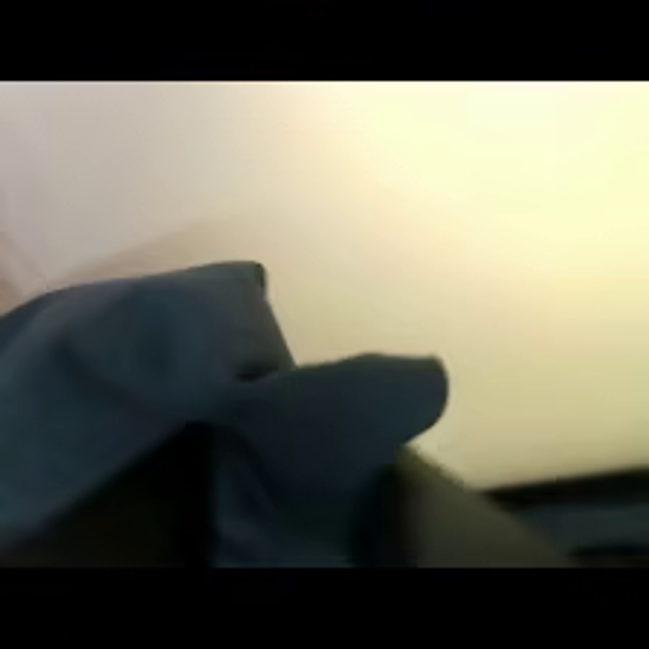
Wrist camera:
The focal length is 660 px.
How much distance lies between pixel (247, 128) and pixel (288, 108), point to point, in meters? No need to be exact.

About 0.01 m.

What is the range offset of pixel (47, 183) behind pixel (288, 108), in meters? No need to be exact.

Around 0.04 m deeper.

Give me the depth of pixel (291, 256). [meters] No need to be exact.

0.17 m or so.

